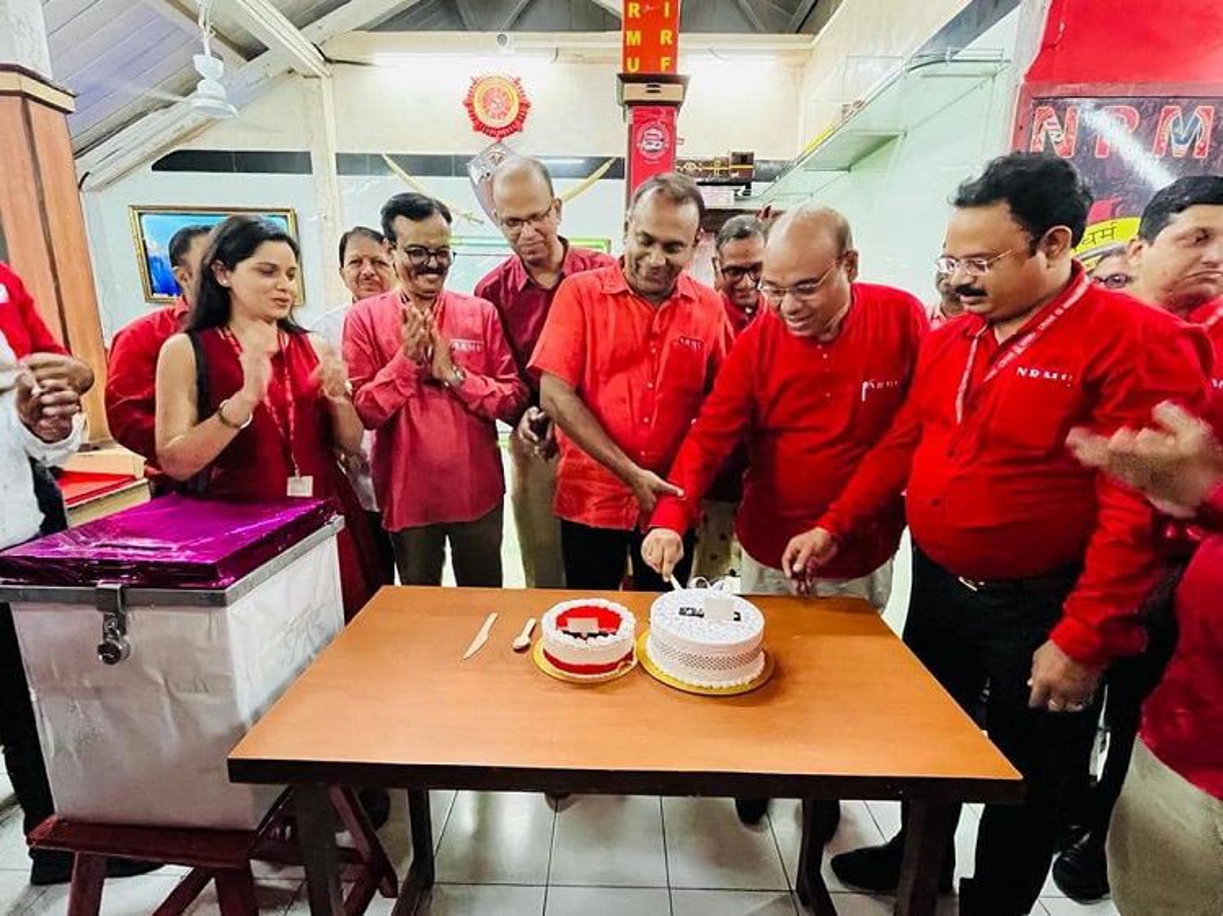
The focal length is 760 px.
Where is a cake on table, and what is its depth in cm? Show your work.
Location: (706, 638)
Endpoints: (649, 623), (763, 654)
Apparent span = √((763 - 649)² + (654 - 623)²) = 118 px
Actual span ≈ 18.5 cm
Distance = focal length · actual span / apparent span = 760 · 18.5 / 118 = 119.2 cm
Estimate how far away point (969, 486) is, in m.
1.324
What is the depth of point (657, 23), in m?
3.092
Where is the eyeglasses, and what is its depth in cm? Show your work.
Location: (798, 287)
Endpoints: (765, 299), (843, 256)
Apparent span = √((843 - 765)² + (299 - 256)²) = 89 px
Actual span ≈ 17.6 cm
Distance = focal length · actual span / apparent span = 760 · 17.6 / 89 = 150.3 cm
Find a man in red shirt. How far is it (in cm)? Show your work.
Location: (522, 331)
Endpoints: (529, 158), (538, 585)
Apparent span = √((538 - 529)² + (585 - 158)²) = 427 px
Actual span ≈ 120.5 cm
Distance = focal length · actual span / apparent span = 760 · 120.5 / 427 = 214.5 cm
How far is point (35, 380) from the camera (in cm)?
145.6
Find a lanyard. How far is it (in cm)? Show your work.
Location: (1016, 346)
Endpoints: (956, 395), (1090, 281)
Apparent span = √((1090 - 956)² + (395 - 281)²) = 176 px
Actual span ≈ 29.2 cm
Distance = focal length · actual span / apparent span = 760 · 29.2 / 176 = 126.1 cm
